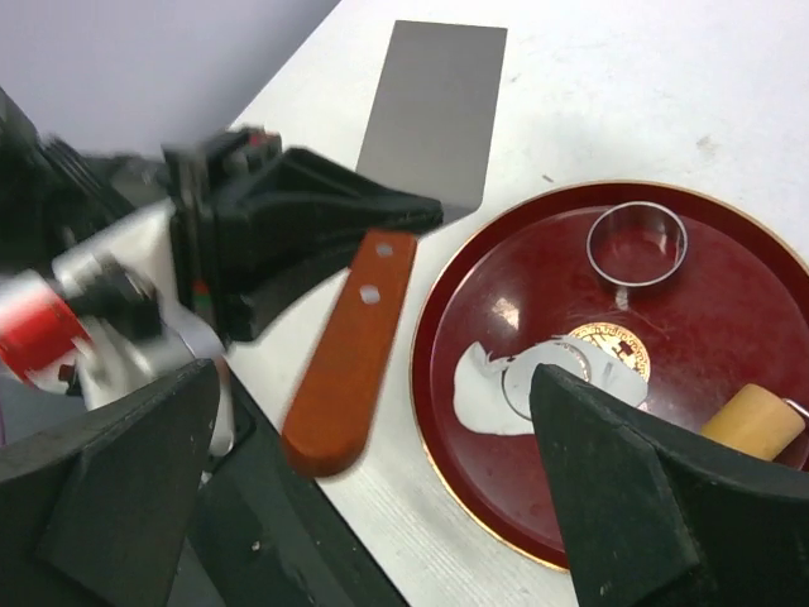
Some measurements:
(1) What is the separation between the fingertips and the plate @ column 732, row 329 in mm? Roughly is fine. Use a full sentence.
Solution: Measured at the fingertips, my distance to the plate is 362 mm.
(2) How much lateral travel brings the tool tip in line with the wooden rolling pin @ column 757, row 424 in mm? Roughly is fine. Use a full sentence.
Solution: Lining my fingers up with the wooden rolling pin @ column 757, row 424 takes a sideways move of 241 mm to the right.
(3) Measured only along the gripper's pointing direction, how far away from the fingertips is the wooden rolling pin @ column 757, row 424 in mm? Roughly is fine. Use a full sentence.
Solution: In the pointing direction, the distance still to close between the jaws and the wooden rolling pin @ column 757, row 424 is 80 mm.
